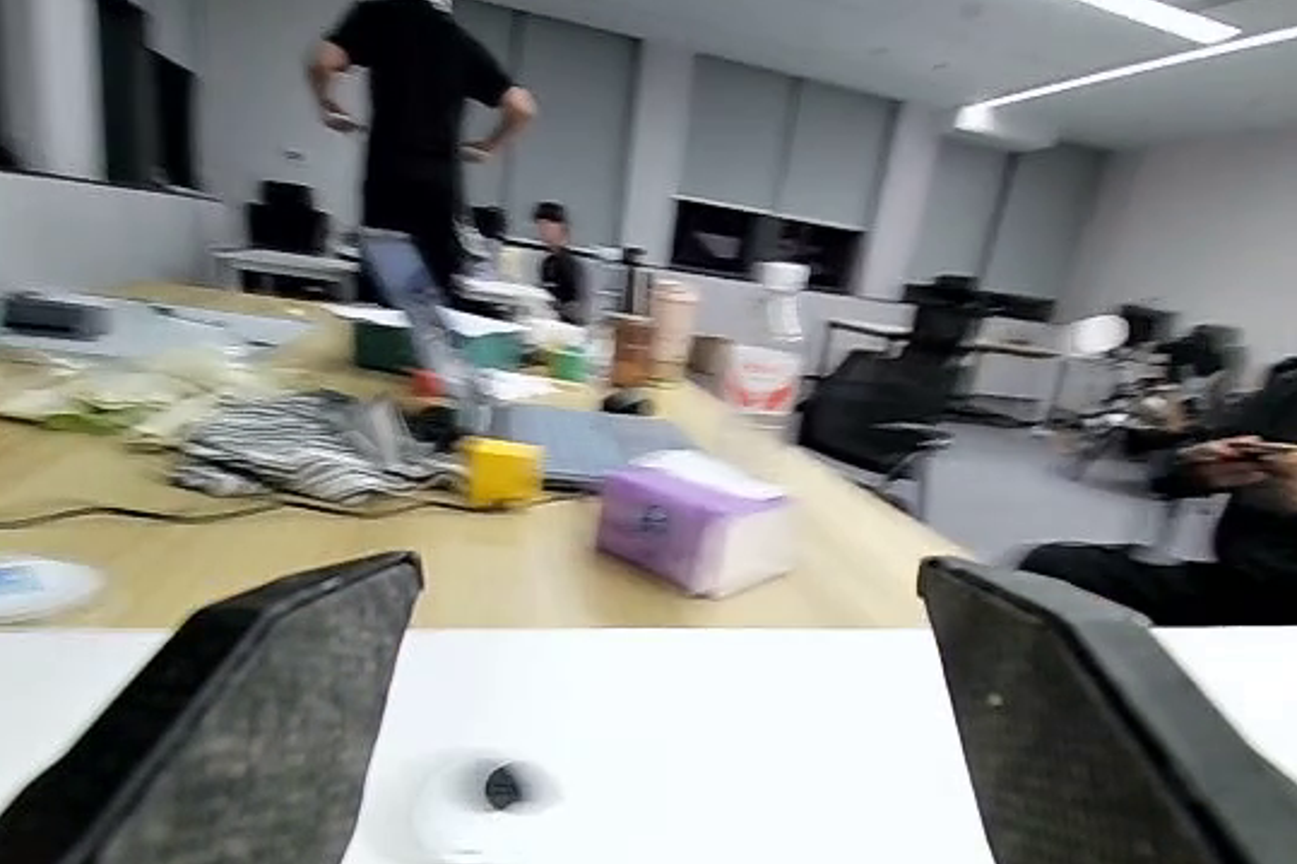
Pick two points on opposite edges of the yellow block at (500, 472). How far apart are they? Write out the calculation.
True size ≈ 5.8 cm
Endpoints: (468, 472), (542, 472)
Size in the image = 542 − 468 = 74 px
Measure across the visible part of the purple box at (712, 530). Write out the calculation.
True size ≈ 15.1 cm
Endpoints: (606, 482), (792, 567)
Size in the image = √((792 − 606)² + (567 − 482)²) = 205 px
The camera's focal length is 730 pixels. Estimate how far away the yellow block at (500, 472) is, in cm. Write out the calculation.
Distance from the camera = focal length × true size ÷ size in the image = 730 × 5.8 ÷ 74 = 57.2 cm
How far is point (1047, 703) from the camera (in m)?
0.067
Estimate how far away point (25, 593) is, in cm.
34.6
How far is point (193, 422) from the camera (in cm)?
60.0
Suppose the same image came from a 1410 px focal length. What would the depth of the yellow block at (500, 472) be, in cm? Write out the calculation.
Distance from the camera = focal length × true size ÷ size in the image = 1410 × 5.8 ÷ 74 = 110.5 cm
